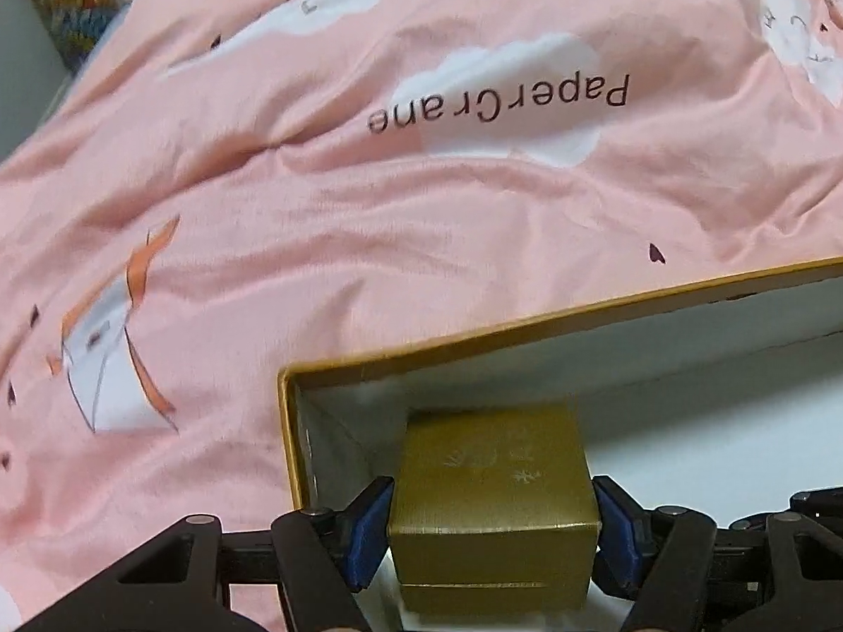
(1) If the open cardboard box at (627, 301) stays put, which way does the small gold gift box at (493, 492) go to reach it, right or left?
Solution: right
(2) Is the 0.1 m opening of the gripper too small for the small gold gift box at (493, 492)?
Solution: nope
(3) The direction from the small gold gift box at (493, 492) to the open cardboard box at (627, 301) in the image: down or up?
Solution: up
